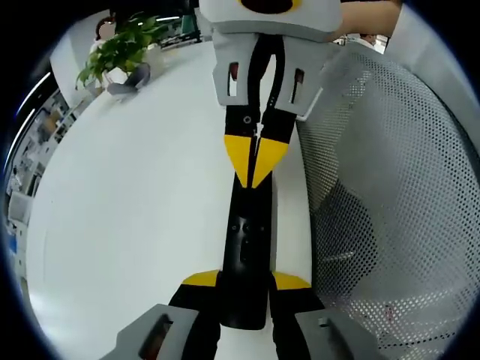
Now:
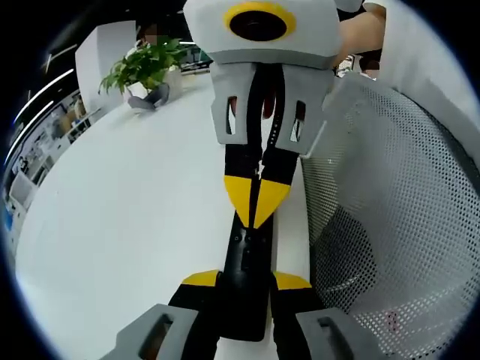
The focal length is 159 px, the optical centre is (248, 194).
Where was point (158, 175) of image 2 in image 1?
[148, 164]
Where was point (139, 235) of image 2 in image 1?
[138, 233]
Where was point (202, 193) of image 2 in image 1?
[195, 178]
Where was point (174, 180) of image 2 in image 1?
[164, 167]
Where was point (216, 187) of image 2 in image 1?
[209, 171]
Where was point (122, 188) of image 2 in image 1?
[114, 184]
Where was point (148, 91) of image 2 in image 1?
[127, 74]
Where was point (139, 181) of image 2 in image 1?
[129, 174]
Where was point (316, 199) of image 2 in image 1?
[315, 174]
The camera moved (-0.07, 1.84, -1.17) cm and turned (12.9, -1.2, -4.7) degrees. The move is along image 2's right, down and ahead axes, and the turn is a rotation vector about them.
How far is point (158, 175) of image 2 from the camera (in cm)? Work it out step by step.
Match in image 1: (148, 164)
Lens distortion: too large to triangulate
Estimated depth ≈ 21.1 cm
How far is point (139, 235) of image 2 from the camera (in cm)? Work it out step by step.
Match in image 1: (138, 233)
Lens distortion: too large to triangulate
Estimated depth ≈ 14.8 cm
